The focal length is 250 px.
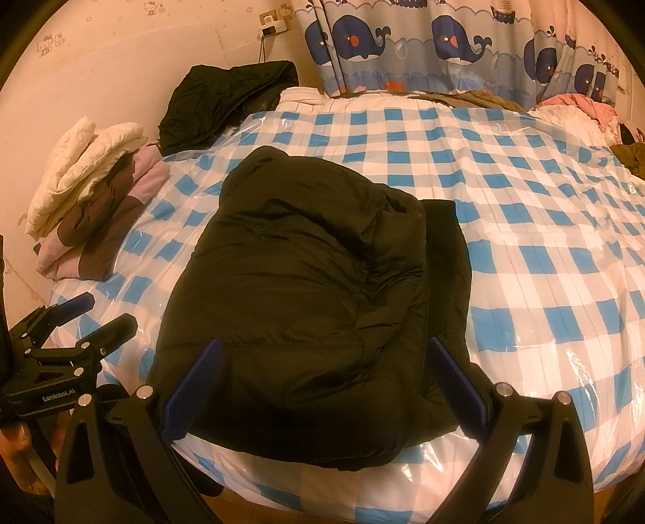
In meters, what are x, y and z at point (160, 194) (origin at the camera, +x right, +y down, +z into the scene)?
(-0.402, -0.183, 0.499)

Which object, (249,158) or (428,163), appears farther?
(428,163)

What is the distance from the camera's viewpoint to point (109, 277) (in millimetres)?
369

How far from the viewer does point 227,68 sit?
835 millimetres

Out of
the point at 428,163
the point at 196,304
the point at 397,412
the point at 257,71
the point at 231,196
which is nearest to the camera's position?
the point at 397,412

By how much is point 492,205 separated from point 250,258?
1.339 feet

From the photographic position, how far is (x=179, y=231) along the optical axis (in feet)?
1.574

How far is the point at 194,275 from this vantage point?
21.4cm

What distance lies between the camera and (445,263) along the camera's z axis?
0.758 ft

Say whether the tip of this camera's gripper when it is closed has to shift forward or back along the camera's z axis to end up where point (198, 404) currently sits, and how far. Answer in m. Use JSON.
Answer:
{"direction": "back", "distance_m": 0.052}

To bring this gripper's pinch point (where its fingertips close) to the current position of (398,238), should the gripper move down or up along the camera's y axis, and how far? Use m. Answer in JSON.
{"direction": "up", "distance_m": 0.060}

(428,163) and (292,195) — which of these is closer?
(292,195)

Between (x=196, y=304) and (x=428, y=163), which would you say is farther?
(x=428, y=163)

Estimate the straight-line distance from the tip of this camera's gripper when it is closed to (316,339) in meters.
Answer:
0.012

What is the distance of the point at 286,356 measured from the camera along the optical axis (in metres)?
0.131

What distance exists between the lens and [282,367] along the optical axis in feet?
0.414

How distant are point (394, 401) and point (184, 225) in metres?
0.545

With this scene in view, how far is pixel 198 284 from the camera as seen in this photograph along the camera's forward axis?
0.198 m

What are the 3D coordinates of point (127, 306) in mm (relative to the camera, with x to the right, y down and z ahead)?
(-341, 67, 330)

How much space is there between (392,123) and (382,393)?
724 mm

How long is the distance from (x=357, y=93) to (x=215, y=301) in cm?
104.2

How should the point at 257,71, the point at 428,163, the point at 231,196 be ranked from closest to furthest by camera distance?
the point at 231,196
the point at 428,163
the point at 257,71

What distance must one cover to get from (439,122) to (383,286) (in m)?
0.644

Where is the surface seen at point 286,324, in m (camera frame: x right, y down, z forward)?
(-0.022, 0.034, 0.145)

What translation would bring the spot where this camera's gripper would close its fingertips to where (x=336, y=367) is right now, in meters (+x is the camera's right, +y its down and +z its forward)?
(0.006, 0.018, 0.000)

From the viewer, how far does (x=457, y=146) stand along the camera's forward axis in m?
0.504

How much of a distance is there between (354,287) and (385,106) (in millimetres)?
732
